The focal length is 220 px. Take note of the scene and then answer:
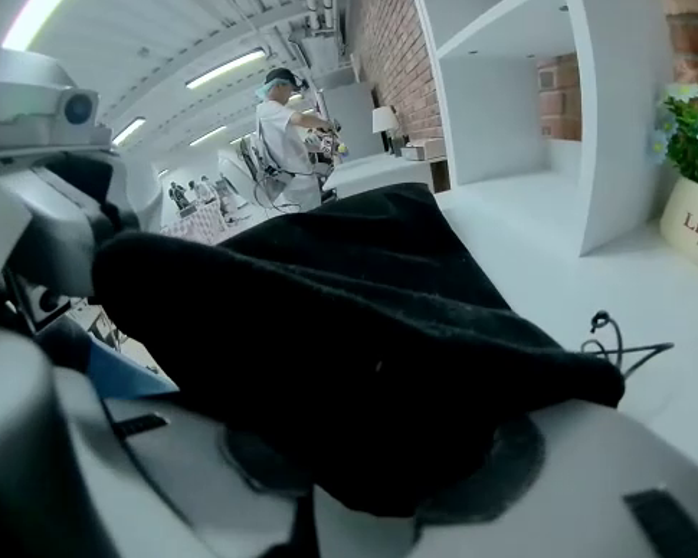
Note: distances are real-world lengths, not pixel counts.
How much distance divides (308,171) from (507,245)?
1.303m

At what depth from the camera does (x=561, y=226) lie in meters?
0.174

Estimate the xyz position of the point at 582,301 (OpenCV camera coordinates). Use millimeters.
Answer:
(176, 23, 110)

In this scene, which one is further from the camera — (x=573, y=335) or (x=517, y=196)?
(x=517, y=196)

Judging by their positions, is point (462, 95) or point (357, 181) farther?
point (357, 181)

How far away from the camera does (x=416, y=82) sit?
89.0 cm

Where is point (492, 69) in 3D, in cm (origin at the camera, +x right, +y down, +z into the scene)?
(23.8, -36.8, 22.4)

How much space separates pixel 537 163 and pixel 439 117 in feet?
2.507

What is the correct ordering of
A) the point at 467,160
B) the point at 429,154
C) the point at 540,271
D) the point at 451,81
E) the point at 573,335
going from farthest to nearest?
1. the point at 429,154
2. the point at 467,160
3. the point at 451,81
4. the point at 540,271
5. the point at 573,335

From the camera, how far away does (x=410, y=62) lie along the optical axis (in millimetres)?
833

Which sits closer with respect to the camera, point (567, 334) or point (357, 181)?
point (567, 334)

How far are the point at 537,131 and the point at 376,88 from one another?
7.016 ft

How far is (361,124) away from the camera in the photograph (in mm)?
1874

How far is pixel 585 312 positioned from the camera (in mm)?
103

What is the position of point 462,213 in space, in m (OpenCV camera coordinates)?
(0.166, -0.096, 0.281)

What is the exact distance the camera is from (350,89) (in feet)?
5.572

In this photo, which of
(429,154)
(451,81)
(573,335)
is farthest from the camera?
(429,154)

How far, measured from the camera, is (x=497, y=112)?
0.884ft

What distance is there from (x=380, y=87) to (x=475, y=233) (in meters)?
2.159

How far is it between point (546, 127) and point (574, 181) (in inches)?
9.24

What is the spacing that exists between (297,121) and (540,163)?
3.702 ft

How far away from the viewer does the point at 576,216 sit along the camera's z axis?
127 mm

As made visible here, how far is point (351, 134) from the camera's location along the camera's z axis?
192.4 centimetres
